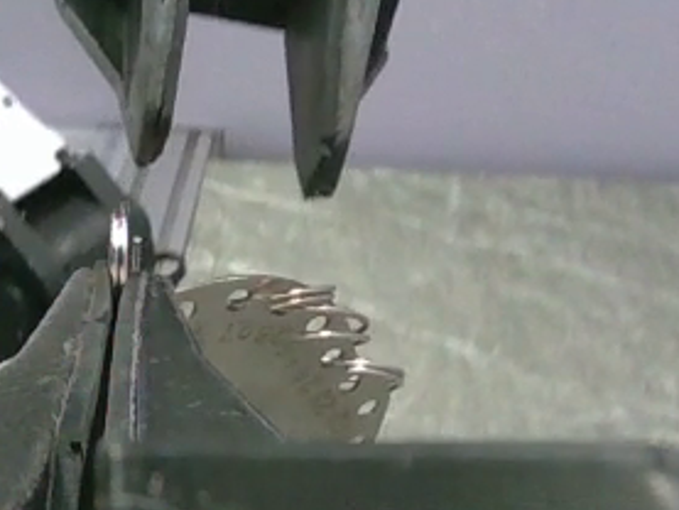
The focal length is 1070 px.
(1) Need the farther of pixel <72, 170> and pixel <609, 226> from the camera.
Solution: That would be pixel <609, 226>.
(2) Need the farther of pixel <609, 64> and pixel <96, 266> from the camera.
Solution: That would be pixel <609, 64>.
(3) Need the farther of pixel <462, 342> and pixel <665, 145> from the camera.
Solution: That would be pixel <665, 145>.
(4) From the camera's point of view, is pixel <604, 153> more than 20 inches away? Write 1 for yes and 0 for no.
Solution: 1
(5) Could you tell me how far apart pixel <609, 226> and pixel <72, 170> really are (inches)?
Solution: It's about 15.6 inches.
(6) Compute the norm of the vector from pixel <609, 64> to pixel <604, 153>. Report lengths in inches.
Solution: The distance is about 2.9 inches.
